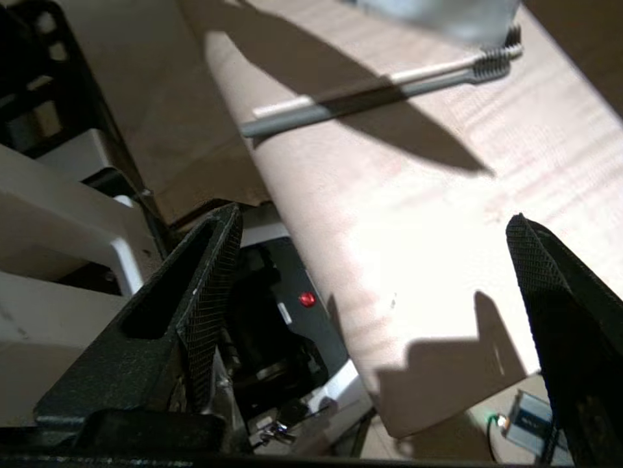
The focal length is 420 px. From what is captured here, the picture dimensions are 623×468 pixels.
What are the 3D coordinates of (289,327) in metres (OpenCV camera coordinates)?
(-0.040, 0.177, 0.801)

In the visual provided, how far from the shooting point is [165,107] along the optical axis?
129.9 centimetres

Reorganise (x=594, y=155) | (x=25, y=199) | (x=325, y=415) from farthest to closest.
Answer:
1. (x=325, y=415)
2. (x=25, y=199)
3. (x=594, y=155)

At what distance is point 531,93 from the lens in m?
0.25

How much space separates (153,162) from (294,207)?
1099 millimetres

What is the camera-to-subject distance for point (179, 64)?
4.350 feet

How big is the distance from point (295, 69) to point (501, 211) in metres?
0.17

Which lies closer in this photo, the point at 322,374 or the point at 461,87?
the point at 461,87

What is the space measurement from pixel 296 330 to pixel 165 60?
3.288 feet

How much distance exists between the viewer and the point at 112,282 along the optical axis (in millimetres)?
425

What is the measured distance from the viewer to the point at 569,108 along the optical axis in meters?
0.24

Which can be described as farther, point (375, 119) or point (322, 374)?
point (322, 374)

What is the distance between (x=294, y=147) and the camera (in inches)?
11.35

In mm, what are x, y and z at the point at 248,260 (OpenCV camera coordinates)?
(-128, 55, 879)

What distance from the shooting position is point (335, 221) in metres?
0.27

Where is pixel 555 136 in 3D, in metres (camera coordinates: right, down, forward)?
(0.147, -0.059, 0.243)

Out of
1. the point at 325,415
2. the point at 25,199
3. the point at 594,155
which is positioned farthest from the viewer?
the point at 325,415

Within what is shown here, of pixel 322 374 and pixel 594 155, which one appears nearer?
pixel 594 155

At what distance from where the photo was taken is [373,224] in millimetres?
261

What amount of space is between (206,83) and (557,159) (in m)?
1.22

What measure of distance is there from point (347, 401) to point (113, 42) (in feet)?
4.42

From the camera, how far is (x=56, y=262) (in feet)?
1.27

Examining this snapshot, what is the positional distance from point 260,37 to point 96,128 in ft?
0.82
